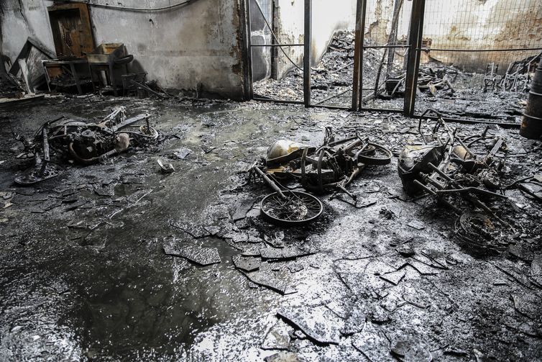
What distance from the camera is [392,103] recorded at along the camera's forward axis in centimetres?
1044

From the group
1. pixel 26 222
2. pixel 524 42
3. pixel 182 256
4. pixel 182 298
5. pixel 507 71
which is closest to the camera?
pixel 182 298

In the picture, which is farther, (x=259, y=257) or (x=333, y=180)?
(x=333, y=180)

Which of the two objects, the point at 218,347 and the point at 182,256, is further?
the point at 182,256

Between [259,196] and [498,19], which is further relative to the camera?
[498,19]

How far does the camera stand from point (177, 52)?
1189cm

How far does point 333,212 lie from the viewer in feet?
14.9

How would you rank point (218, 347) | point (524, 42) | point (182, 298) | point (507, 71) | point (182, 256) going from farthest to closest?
point (524, 42) → point (507, 71) → point (182, 256) → point (182, 298) → point (218, 347)

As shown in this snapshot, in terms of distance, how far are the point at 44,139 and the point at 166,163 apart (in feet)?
7.02

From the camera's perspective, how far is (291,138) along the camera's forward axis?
752 centimetres

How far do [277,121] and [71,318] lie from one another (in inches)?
268

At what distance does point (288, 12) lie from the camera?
45.2ft

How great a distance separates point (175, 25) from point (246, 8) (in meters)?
2.78

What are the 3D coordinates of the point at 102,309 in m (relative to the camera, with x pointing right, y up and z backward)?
(-1.53, -1.16, -3.07)

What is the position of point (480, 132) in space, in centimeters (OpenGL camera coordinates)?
(458, 105, -737)

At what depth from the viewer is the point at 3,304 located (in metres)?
3.15

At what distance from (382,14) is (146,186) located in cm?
1641

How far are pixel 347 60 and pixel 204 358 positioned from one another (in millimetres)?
16389

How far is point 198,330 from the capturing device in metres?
2.82

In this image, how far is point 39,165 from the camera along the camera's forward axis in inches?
241

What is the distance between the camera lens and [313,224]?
13.9 feet

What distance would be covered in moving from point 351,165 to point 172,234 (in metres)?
2.92

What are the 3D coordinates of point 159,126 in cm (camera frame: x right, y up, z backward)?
(-296, 145, -898)
